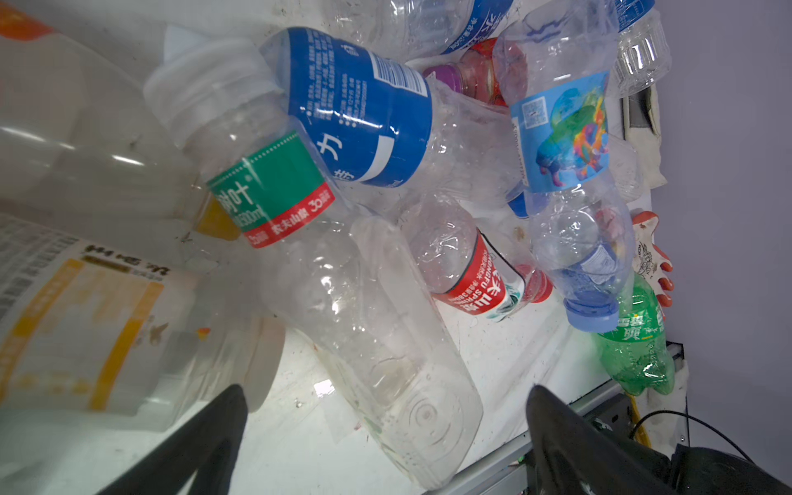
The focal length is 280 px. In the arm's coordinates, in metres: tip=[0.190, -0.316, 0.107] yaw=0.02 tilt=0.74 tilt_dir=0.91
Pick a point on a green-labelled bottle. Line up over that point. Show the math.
Green-labelled bottle: pixel (636, 359)
Spot straight below the gripper: (354, 378)
Gap right in the image ~ 0.339 m
Gap up in the image ~ -0.049 m (measured parallel to the ground, though from here the point appears above the landing spot)
Image right, in the arm's axes = (cos(yaw), sin(yaw)) = (cos(0.02), sin(0.02)) = (1.000, 0.020)
Image up, in the arm's axes = (-sin(yaw), cos(yaw)) = (-0.020, 1.000)
Move = gap right * image right + gap up * image up = 0.339 * (1.000, 0.020) + (-0.049) * (-0.020, 1.000) = (0.340, -0.042) m
New position = tip + move = (0.190, -0.316) + (0.340, -0.042) = (0.530, -0.358) m
Length of the move = sqrt(0.340**2 + (-0.042)**2) = 0.343 m
Lined up before the move (within 0.02 m)? 0.343 >= 0.02, so no
